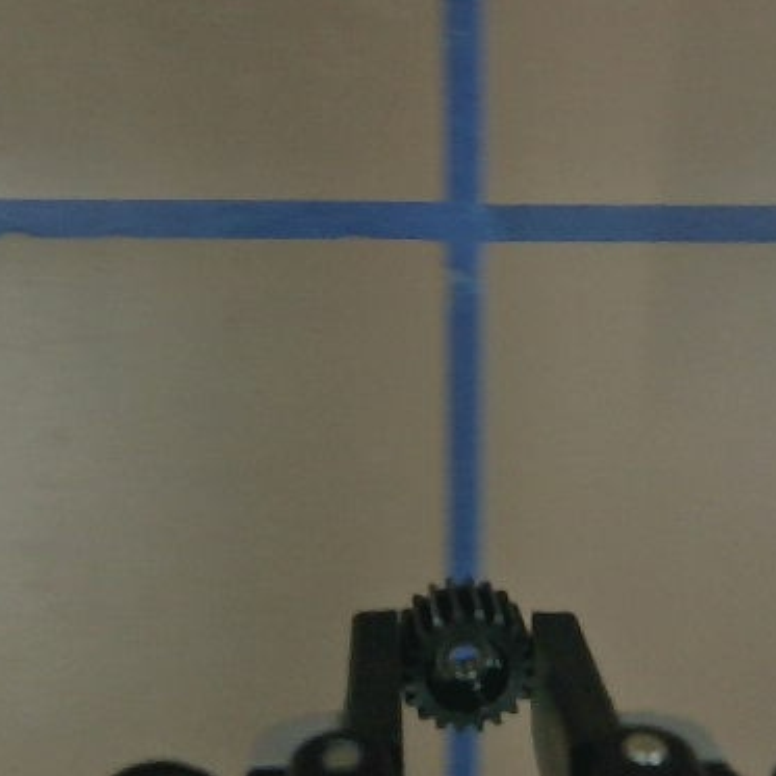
the small black toothed gear - width:
19 millimeters
the small black toothed gear depth:
145 millimeters
